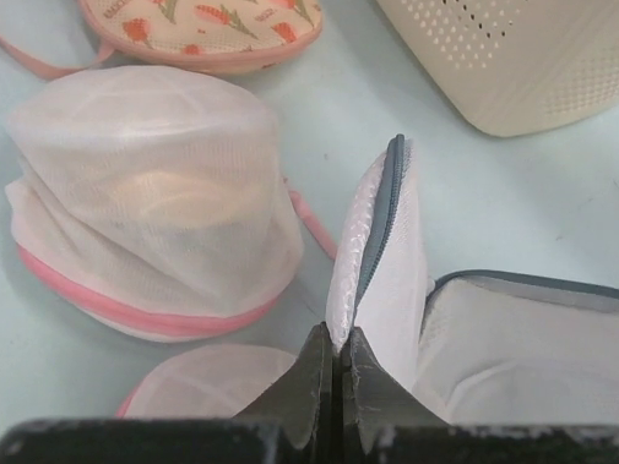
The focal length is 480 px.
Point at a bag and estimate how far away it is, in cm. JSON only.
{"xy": [156, 218], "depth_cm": 27.5}
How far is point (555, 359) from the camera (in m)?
0.375
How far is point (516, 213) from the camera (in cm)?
41.5
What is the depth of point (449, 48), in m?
0.408
